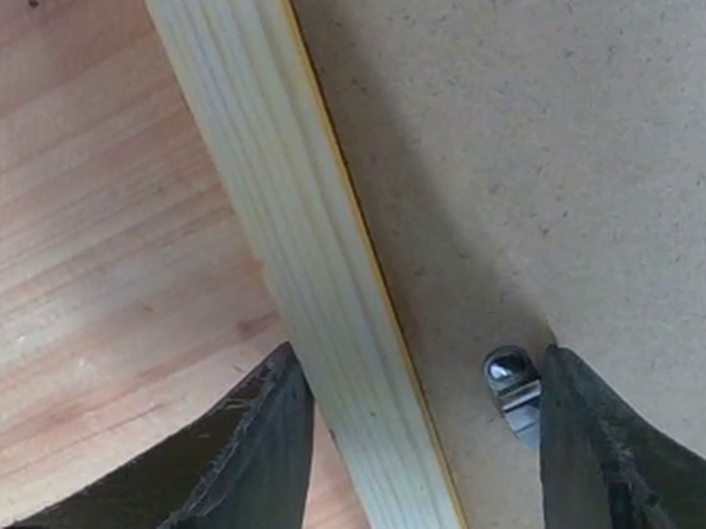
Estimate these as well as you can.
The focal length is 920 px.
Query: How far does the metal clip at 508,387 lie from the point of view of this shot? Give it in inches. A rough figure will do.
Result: Close to 6 inches.
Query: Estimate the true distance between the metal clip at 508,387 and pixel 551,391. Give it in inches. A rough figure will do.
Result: Somewhere around 1 inch.
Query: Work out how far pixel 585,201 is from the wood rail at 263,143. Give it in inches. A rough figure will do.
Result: Estimated: 2 inches.
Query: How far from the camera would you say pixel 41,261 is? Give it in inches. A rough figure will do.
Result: The camera is 6 inches from pixel 41,261.
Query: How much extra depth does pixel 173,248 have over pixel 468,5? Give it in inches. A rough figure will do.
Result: About 1 inch further away.
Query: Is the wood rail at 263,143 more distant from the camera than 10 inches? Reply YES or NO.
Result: NO
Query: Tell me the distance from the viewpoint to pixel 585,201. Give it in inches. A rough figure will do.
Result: Close to 5 inches.
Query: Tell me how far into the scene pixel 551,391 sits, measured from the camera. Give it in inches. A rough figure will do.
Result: Maybe 5 inches.
